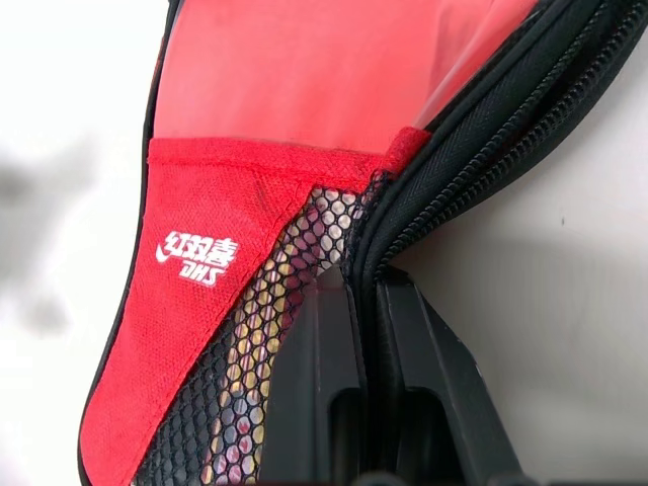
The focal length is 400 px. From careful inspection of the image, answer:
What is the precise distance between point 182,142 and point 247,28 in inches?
1.83

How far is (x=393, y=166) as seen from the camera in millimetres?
83

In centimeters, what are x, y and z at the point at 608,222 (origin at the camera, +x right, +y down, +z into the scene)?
(6.6, -0.5, 9.0)

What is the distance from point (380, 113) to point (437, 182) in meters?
0.034

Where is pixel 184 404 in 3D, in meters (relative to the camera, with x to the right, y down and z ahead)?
(-0.036, 0.044, 0.107)

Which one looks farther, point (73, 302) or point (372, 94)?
point (73, 302)

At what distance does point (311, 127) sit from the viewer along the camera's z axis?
117 mm

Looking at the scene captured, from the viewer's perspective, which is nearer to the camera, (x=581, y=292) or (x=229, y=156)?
(x=581, y=292)

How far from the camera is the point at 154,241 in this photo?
0.444 ft

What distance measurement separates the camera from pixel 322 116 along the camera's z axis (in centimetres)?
11.5

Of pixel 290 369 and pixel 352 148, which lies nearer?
pixel 290 369

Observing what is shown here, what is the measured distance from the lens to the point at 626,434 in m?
0.083

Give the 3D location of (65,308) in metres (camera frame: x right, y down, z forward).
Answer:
(-0.145, 0.037, 0.226)

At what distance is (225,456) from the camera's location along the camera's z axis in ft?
0.310

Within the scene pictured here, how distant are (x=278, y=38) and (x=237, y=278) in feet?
0.266

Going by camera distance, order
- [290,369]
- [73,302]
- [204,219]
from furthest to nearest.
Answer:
1. [73,302]
2. [204,219]
3. [290,369]

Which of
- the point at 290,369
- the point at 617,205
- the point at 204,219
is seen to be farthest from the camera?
the point at 204,219

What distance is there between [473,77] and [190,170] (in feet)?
0.307

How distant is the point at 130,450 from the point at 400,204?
0.355 ft

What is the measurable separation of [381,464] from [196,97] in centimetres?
13.7

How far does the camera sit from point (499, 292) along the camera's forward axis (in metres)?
0.097

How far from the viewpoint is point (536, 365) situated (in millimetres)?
92

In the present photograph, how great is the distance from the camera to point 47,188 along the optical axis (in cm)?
26.5
